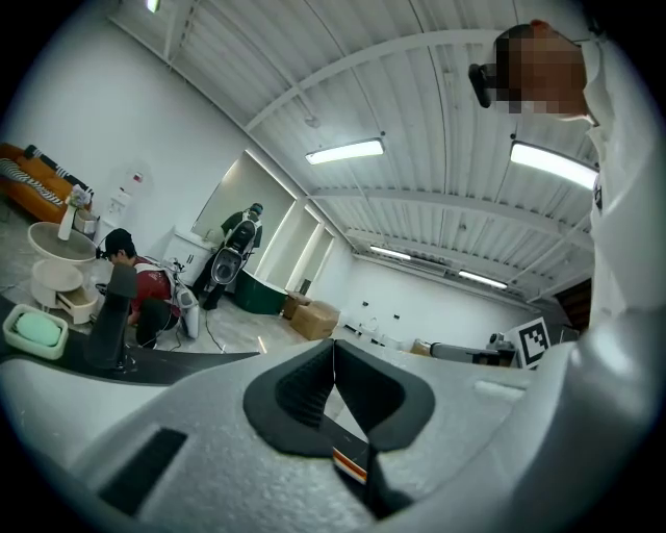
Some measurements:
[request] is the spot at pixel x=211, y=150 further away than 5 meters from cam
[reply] No.
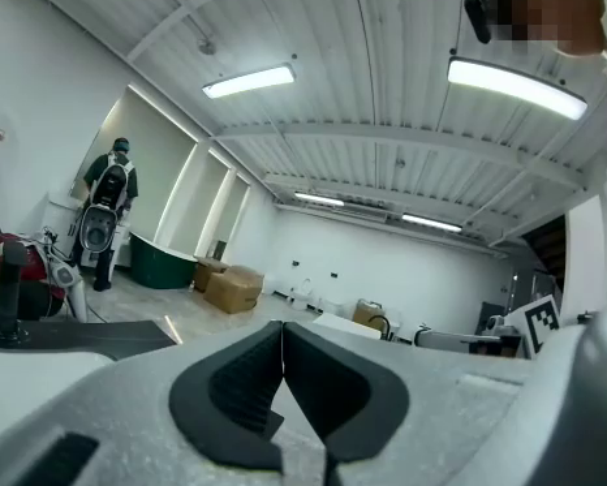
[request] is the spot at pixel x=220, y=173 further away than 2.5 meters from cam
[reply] Yes.
